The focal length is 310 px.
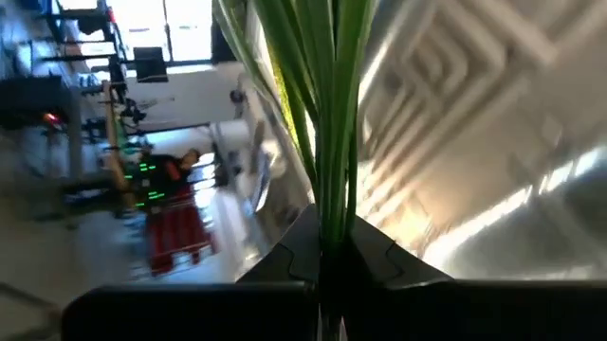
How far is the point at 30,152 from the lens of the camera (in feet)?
9.14

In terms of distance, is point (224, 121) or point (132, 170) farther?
point (224, 121)

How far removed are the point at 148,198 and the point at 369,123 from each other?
8.097 ft

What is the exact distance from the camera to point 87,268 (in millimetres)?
3539

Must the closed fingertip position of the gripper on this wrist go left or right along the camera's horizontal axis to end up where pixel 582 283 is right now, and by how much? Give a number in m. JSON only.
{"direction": "right", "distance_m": 0.022}

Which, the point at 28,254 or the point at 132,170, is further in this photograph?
the point at 132,170

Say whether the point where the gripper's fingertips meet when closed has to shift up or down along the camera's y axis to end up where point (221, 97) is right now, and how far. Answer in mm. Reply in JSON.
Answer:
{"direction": "up", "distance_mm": 1019}

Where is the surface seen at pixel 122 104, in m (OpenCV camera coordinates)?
(-1.964, -0.686, 3.349)

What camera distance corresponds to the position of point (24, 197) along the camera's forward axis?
2607mm

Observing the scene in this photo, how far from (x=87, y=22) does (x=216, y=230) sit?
3.17 m

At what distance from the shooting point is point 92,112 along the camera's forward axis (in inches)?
123.18

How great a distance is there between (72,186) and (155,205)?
0.89 meters

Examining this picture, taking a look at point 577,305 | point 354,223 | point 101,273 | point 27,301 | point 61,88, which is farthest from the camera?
point 101,273

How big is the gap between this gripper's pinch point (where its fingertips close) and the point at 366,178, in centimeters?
277.8

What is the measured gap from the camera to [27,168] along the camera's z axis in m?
2.72

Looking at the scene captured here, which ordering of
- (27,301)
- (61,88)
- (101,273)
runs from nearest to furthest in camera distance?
(27,301), (61,88), (101,273)

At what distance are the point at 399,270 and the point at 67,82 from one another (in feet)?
11.56

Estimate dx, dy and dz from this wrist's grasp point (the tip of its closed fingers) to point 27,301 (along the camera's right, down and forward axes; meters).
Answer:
(-2.145, 1.030, 2.255)

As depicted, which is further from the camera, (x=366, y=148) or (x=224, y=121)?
(x=224, y=121)

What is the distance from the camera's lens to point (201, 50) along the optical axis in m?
4.47

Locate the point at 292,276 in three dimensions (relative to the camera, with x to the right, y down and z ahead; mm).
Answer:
(-2, 21, 60)

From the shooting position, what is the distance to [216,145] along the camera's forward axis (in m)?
4.46

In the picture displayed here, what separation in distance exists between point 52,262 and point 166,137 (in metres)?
1.84

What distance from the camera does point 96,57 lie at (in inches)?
140.97

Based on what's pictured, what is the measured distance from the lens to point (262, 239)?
15.249ft

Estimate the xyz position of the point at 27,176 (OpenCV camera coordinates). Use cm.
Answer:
(-244.5, 8.7, 271.3)

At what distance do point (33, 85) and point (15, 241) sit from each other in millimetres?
1319
